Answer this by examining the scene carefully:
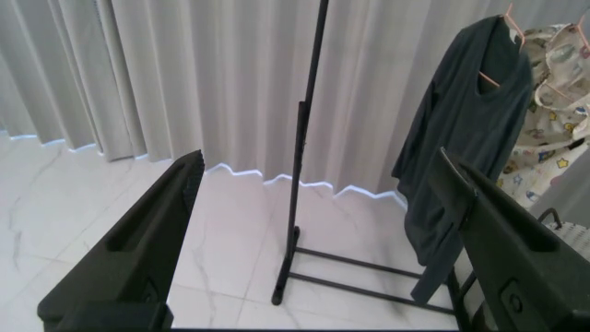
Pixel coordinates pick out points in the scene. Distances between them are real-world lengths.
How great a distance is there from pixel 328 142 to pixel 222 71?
65.5cm

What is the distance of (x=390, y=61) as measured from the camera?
1.327 metres

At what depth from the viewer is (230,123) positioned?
1617 mm

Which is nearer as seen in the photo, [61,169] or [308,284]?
[308,284]

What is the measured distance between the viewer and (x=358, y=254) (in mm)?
1377

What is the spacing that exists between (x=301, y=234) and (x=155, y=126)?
3.280ft

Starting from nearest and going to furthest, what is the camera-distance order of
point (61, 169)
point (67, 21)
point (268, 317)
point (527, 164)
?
point (527, 164)
point (268, 317)
point (67, 21)
point (61, 169)

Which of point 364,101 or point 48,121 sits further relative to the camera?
point 48,121

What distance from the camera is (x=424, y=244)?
35.68 inches

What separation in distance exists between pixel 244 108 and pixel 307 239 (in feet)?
2.413

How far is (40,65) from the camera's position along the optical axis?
153.5cm

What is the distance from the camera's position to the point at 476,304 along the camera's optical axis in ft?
3.738

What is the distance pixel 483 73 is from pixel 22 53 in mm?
2079

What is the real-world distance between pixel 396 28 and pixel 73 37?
1491mm

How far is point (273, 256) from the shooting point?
4.325 ft

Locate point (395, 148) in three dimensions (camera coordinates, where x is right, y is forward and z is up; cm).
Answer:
(52.7, 155.4, 10.3)

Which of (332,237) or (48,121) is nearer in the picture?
(332,237)

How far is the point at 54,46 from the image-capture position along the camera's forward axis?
1.493m

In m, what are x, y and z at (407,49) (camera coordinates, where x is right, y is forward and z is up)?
(0.489, 1.281, 0.511)

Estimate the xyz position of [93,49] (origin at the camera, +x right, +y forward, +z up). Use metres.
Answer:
(-0.983, 1.450, 0.584)

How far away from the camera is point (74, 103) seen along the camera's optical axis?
1667 millimetres

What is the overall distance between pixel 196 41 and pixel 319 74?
0.586 metres

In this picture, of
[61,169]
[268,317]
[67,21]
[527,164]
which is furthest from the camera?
[61,169]
